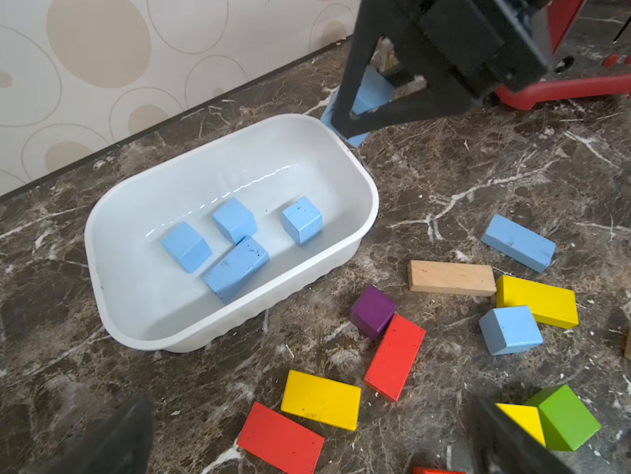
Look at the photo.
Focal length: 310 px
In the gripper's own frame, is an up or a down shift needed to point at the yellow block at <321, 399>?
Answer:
Move the gripper down.
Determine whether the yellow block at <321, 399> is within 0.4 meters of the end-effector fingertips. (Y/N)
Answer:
Y
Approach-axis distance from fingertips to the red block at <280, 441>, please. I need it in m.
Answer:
0.080 meters more.
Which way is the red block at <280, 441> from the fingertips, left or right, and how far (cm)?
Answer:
It's 2.2 centimeters to the left.
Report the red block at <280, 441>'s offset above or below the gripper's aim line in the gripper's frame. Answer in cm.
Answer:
Move 14.6 centimeters down.
